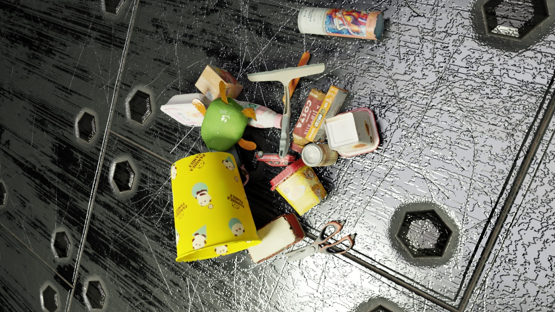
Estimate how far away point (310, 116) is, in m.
1.06
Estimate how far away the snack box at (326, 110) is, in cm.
104.7
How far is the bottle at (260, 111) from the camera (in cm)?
117.2
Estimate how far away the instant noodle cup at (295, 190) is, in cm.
107.7
